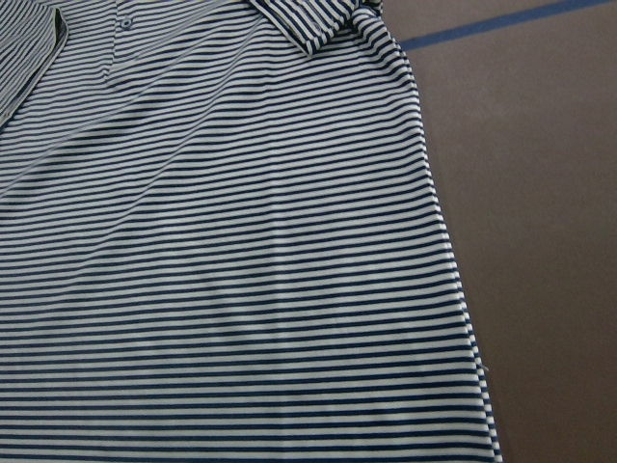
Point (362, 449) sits 253 mm from the camera.
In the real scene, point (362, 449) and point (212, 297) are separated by 134 mm, point to point.
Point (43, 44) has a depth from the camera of 423 mm.
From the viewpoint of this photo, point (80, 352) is 315 mm away.
